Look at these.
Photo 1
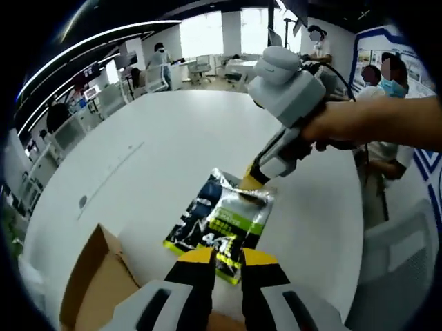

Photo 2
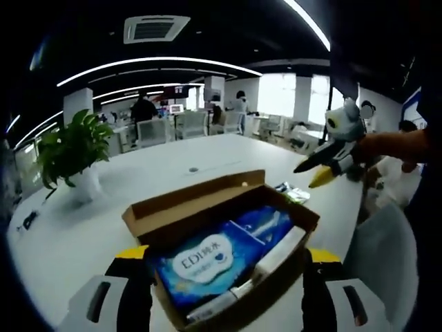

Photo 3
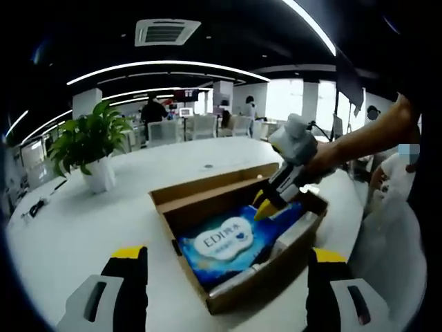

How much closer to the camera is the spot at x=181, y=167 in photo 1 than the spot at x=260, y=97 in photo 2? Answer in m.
4.454

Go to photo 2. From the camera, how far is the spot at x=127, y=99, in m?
4.559

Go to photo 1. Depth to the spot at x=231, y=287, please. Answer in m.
0.150

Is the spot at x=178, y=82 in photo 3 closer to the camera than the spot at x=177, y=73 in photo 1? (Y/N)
N

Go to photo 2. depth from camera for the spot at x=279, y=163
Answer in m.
0.707

